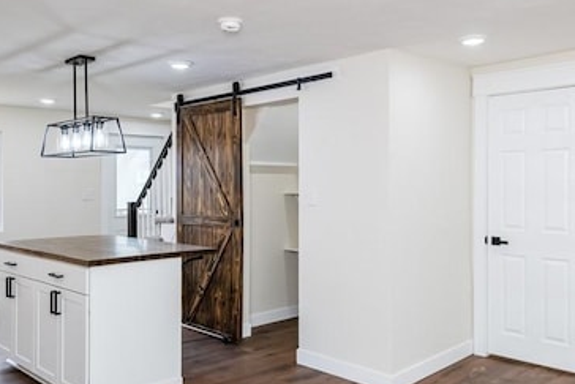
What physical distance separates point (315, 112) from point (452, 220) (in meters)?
1.29

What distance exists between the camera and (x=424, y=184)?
4.03 meters

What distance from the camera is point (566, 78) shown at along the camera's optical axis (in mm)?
3910

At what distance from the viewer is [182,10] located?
2.88 metres

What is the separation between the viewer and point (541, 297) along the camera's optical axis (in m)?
4.13

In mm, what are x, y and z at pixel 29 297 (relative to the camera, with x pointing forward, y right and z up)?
(3747, -1718, -704)

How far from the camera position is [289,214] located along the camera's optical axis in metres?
5.70

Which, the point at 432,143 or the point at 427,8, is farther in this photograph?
the point at 432,143

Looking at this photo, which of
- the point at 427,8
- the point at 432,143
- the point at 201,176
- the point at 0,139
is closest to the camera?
the point at 427,8

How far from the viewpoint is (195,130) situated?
17.0ft

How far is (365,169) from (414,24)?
104cm

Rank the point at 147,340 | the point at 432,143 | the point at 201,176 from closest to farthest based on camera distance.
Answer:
the point at 147,340
the point at 432,143
the point at 201,176

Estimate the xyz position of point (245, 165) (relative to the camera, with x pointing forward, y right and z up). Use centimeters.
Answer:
(496, -36, 23)

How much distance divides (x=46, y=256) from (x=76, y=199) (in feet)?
11.2

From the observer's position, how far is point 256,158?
539cm

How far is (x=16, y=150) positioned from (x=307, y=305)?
3.93 metres

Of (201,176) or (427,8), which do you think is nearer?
(427,8)

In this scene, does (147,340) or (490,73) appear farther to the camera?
(490,73)

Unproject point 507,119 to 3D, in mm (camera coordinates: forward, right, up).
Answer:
(4269, 1615, 531)

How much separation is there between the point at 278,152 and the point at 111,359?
113 inches

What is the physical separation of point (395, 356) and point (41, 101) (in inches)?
172

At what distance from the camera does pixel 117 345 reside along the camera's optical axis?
3.29 meters

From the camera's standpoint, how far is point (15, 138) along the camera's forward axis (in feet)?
20.4
